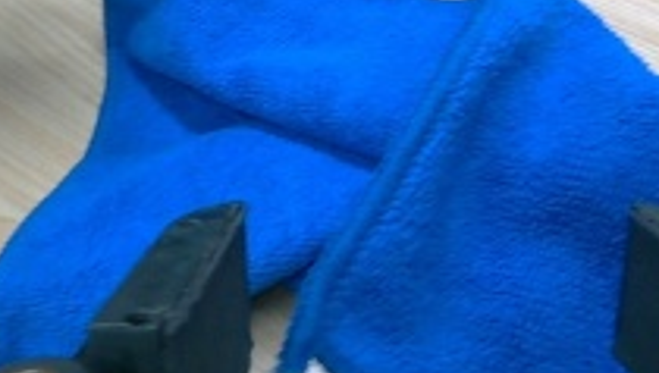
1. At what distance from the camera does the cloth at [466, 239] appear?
Roughly 13 centimetres.
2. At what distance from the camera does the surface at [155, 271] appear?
Roughly 8 centimetres.
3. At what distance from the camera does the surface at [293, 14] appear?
Roughly 22 centimetres.
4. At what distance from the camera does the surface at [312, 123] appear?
Roughly 20 centimetres.
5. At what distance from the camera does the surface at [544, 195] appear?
Roughly 13 centimetres.
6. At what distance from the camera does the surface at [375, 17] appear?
Roughly 22 centimetres.
